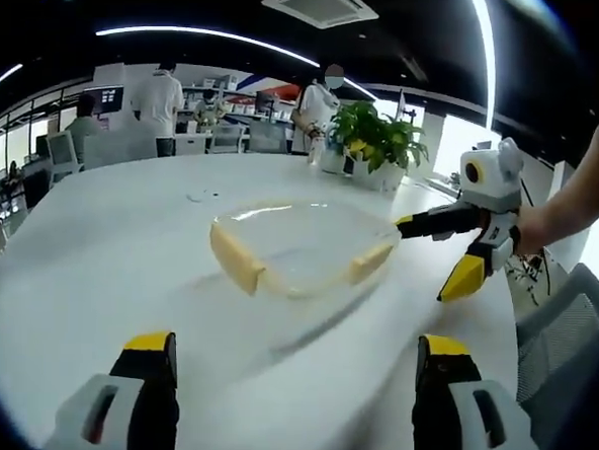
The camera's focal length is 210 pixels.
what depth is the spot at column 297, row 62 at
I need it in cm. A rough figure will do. ~433 centimeters.
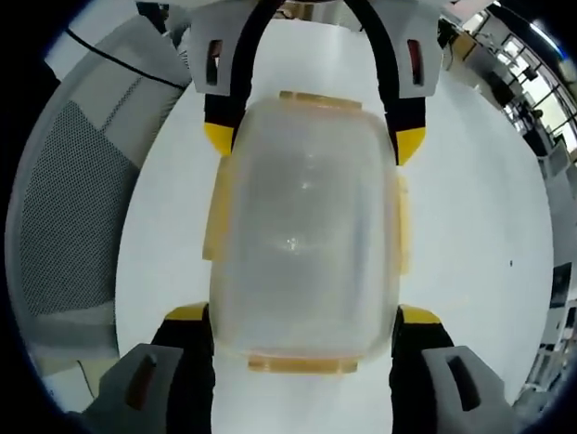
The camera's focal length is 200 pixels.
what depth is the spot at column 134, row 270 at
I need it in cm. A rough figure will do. ~16 centimeters.
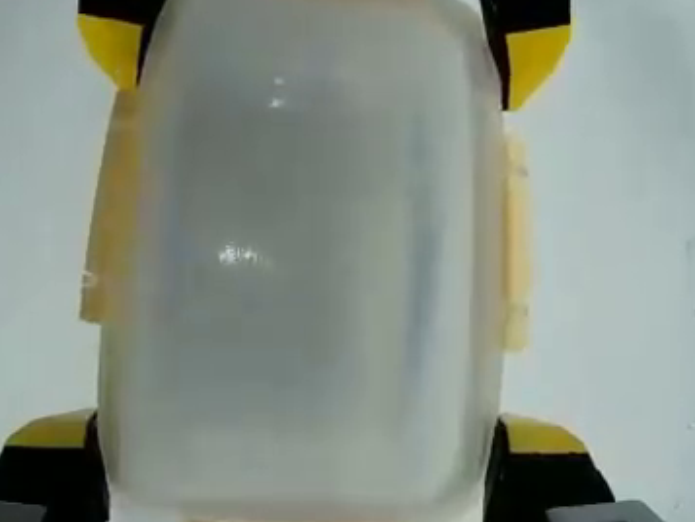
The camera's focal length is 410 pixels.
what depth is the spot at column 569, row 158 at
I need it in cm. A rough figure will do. ~21 centimeters.
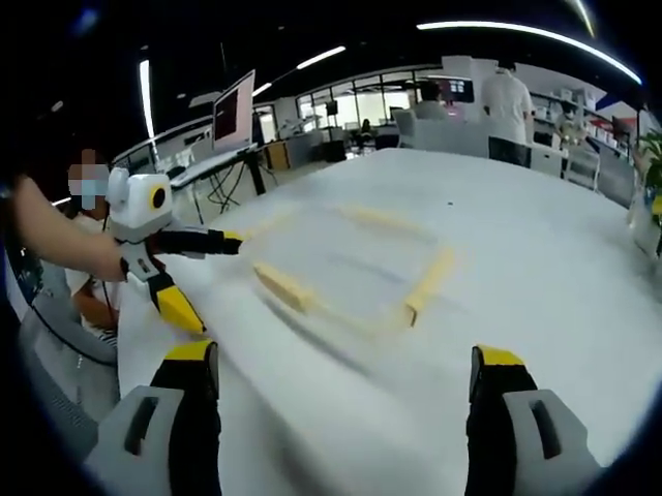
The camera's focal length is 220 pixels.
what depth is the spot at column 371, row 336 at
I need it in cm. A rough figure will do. ~18 centimeters.
